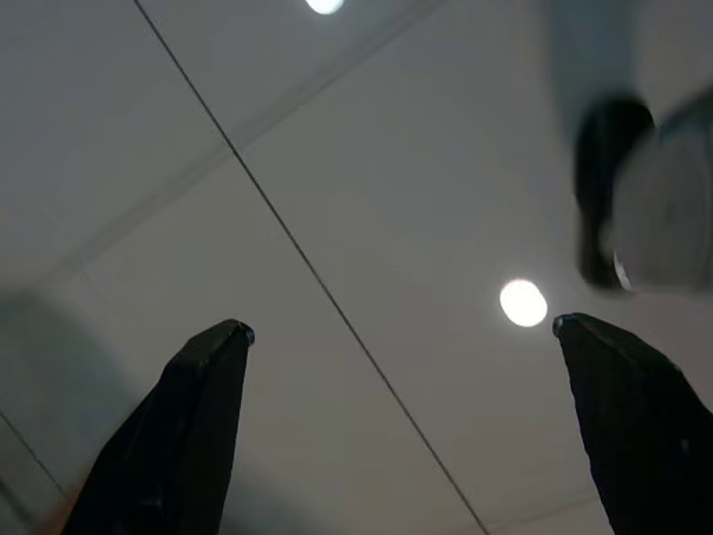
What depth would a depth sensor at the camera report for the spot at (313, 63)? Roughly 616mm from the viewpoint.
How far away from the viewer does the spot at (134, 233) sit? I'd say 756mm.
In this picture, how far from the camera is the tiled floor located at (179, 110)? It may not be in the frame, in which case answer None. The tiled floor located at (179, 110) sits about 669mm away.
